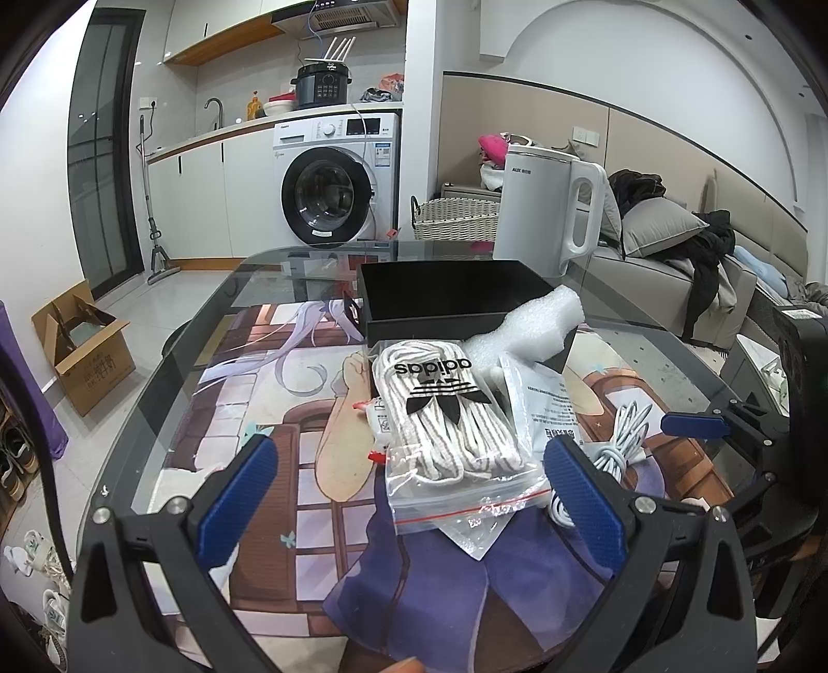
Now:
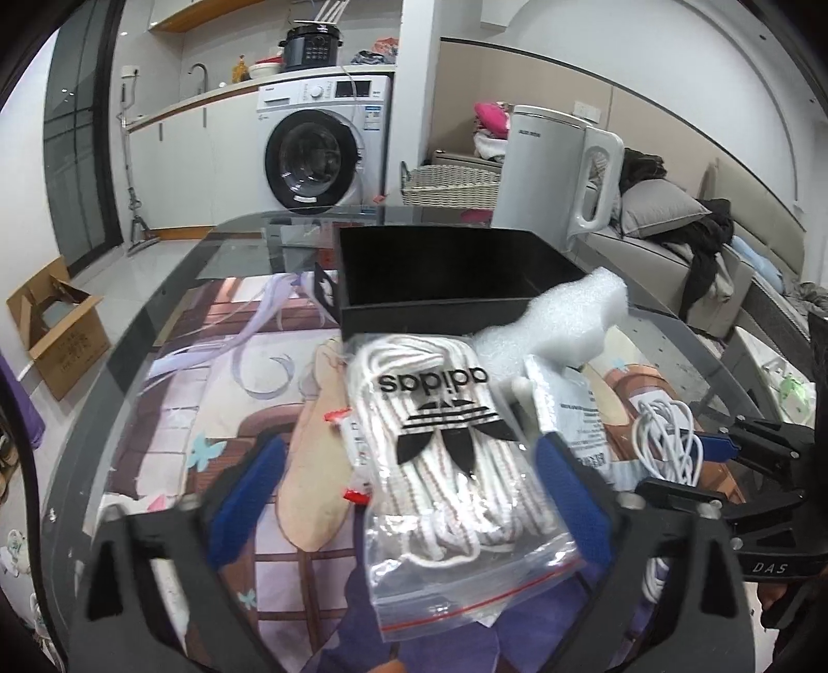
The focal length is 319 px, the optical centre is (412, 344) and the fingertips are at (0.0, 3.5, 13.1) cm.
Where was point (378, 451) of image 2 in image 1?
[395, 409]
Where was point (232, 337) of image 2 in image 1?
[273, 351]
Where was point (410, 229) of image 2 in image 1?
[419, 263]
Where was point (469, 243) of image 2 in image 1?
[463, 273]
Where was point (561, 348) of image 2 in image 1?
[527, 346]
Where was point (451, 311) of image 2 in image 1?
[447, 323]
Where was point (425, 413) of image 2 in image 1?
[426, 385]
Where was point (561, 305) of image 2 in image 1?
[528, 315]
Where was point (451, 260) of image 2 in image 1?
[449, 286]
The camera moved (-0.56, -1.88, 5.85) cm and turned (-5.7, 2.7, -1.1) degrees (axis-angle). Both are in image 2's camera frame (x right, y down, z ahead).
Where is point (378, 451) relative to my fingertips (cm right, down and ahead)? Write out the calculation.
Same point in image 1: (395, 409)
Lens distortion: small
Corrected for the turn = (395, 409) rotated by (5.7, -2.7, 1.1) degrees = (379, 376)
Disparity in y = 376 − 451 = -75 px
Pixels from centre = 376 − 344 = 32 px
Depth = (focal length × move down − pixels from centre × move ahead) ÷ disparity = (319 × (-1.88) − 32 × 5.85) ÷ (-75) = (-599.72 − 187.2) ÷ (-75) = -786.92 ÷ (-75) = 10.5 cm
Right of the camera ≈ -1.2 cm
Down from the camera ≈ 3.7 cm
Offset = (right, down, depth) − fingertips = (-1.2, 3.7, 10.5) − (0.0, 3.5, 13.1) = (-1.2, 0.2, -2.6) cm
Between the fingers? yes
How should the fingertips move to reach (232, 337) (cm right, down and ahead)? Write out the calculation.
Same point in image 1: (273, 351)
Lens distortion: too large to triangulate
Depth ≈ 22.9 cm
Right of the camera ≈ -14.6 cm
Down from the camera ≈ -0.6 cm
Offset = (right, down, depth) − fingertips = (-14.6, -0.6, 22.9) − (0.0, 3.5, 13.1) = (-14.6, -4.1, 9.8) cm
Between the fingers? no
